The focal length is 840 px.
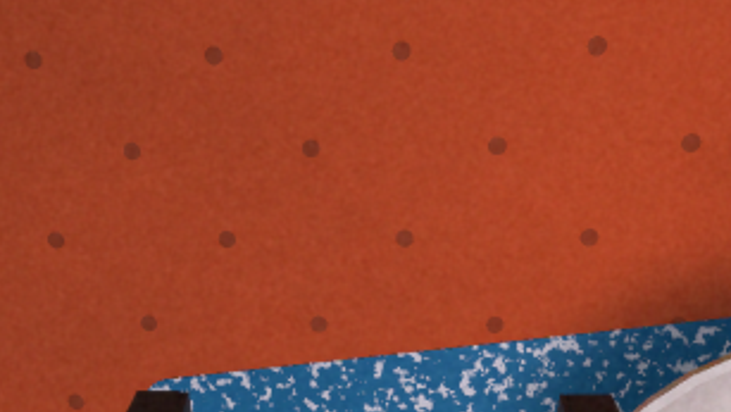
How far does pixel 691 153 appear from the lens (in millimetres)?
253

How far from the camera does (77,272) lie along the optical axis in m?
0.280

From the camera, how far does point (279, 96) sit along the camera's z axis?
0.262 m

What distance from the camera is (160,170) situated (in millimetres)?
270

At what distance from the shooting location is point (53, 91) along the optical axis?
26.9cm
